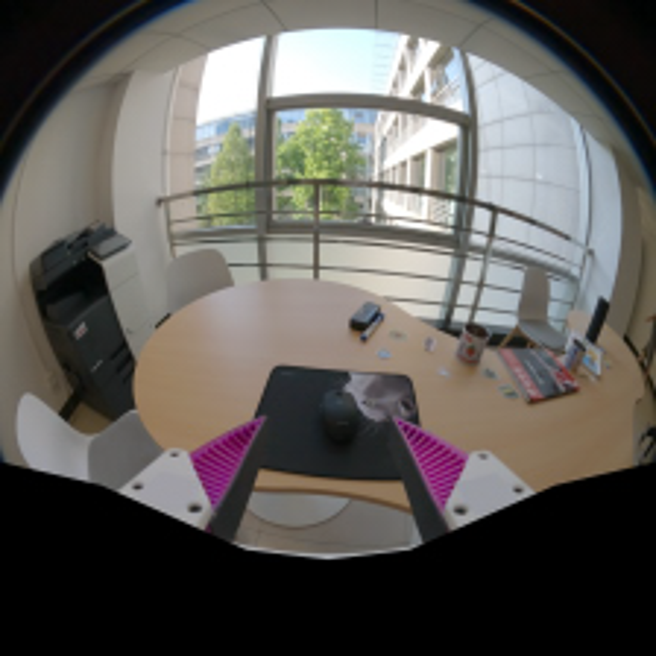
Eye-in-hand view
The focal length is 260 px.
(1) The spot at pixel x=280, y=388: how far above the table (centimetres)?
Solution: 0.0 centimeters
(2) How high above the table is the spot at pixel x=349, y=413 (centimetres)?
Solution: 4.6 centimeters
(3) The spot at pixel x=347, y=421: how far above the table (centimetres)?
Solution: 4.5 centimeters
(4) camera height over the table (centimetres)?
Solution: 37.7 centimeters
